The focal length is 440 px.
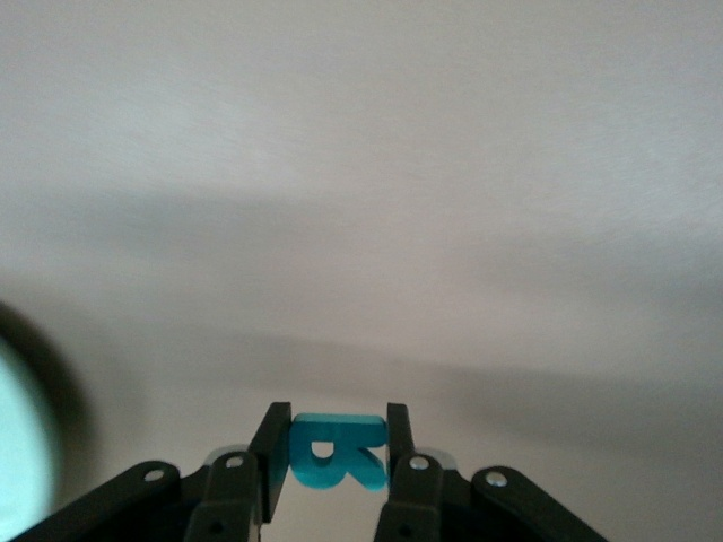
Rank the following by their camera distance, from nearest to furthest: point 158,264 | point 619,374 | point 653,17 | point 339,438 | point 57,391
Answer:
1. point 339,438
2. point 653,17
3. point 619,374
4. point 158,264
5. point 57,391

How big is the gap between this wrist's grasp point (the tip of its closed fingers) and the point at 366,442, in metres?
0.02

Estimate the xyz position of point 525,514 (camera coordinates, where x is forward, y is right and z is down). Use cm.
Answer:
(9.5, 3.5, 5.2)

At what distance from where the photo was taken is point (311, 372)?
0.24m

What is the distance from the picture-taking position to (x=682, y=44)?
0.19 meters

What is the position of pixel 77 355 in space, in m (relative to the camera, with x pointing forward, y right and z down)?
(0.264, -0.175, 0.048)

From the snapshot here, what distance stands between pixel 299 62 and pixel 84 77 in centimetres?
12.0

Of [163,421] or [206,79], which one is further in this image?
[163,421]

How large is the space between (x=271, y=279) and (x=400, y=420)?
0.397 feet

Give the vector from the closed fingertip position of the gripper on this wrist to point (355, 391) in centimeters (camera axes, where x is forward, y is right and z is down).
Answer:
(7.8, 0.5, 0.2)

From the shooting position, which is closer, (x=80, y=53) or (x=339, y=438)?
(x=339, y=438)

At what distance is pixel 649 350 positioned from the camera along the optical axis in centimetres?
21.7

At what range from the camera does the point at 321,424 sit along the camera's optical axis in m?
0.14

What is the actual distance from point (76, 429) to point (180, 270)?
0.13m

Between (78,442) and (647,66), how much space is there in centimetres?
37.6

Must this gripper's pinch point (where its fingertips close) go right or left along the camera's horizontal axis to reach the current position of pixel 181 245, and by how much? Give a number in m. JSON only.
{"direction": "left", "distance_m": 0.092}

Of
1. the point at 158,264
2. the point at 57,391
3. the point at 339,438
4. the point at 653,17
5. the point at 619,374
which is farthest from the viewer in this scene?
the point at 57,391

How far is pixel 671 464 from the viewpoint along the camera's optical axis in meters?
0.23

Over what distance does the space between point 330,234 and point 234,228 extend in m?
0.05

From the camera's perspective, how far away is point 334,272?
9.15 inches

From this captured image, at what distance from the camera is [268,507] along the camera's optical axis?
0.13m

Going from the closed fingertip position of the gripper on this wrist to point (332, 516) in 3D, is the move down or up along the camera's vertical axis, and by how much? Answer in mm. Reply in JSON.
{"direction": "down", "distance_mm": 81}

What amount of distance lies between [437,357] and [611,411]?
0.09m

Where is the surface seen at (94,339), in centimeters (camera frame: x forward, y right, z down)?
(26.0, -16.2, 3.8)

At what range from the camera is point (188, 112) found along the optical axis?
0.23 metres

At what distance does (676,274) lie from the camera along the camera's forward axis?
209mm
